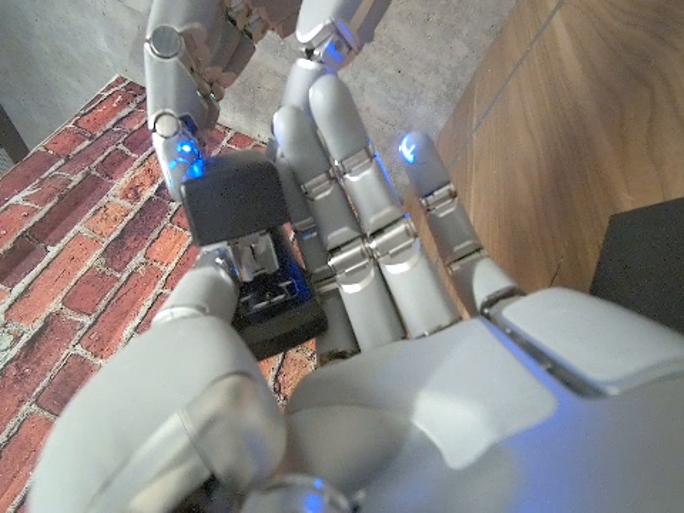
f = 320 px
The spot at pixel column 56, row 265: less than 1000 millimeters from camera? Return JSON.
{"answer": true}
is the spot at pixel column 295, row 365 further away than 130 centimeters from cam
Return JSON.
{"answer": false}
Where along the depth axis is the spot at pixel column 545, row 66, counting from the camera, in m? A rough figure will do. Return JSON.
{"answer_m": 0.41}
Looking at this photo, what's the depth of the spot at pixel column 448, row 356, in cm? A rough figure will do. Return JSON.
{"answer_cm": 7}
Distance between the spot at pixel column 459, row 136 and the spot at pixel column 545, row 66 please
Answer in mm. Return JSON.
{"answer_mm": 235}
